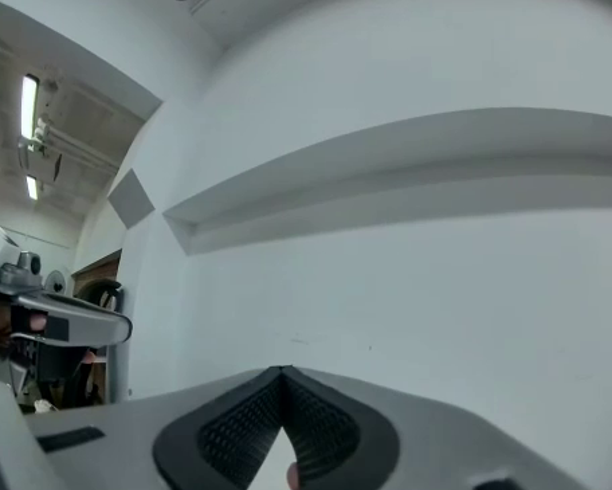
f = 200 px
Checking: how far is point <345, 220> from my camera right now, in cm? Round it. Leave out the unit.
55
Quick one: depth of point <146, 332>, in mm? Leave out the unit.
590
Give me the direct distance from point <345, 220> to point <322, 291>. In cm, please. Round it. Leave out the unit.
20
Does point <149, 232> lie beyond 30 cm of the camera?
Yep
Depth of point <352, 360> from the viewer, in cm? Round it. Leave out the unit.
42
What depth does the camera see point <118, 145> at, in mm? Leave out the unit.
2059
